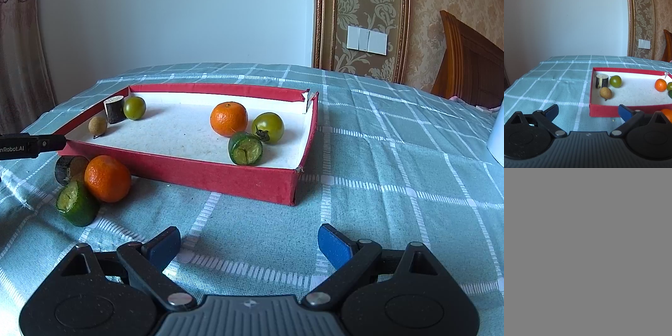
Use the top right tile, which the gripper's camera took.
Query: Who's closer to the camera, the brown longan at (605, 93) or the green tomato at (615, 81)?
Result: That would be the brown longan.
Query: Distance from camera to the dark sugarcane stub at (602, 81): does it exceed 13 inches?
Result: no
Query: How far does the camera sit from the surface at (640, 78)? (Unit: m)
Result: 0.311 meters.
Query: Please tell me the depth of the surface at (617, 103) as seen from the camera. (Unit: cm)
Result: About 20.8 centimeters from the camera.
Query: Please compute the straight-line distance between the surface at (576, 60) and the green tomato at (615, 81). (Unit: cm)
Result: Best guess: 33.6 centimeters.
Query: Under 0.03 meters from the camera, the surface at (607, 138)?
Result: no
